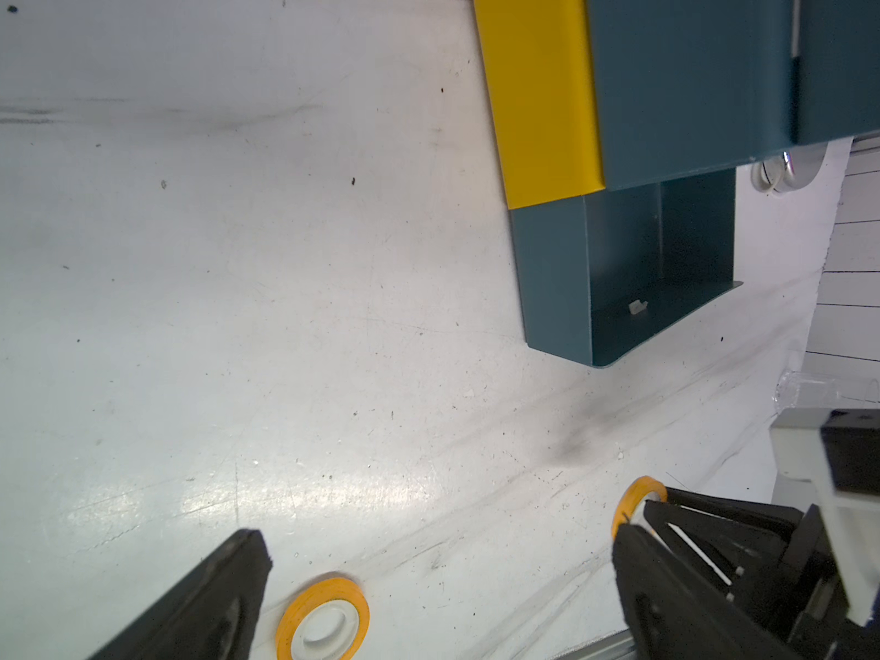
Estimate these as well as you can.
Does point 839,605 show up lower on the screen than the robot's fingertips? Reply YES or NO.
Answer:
YES
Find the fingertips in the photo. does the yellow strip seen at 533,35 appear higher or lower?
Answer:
higher
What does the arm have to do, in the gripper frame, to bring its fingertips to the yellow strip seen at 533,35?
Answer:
right: 5.7 centimetres; up: 13.0 centimetres; forward: 17.7 centimetres
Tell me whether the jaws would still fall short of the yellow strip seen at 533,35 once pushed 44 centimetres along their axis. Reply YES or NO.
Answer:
NO
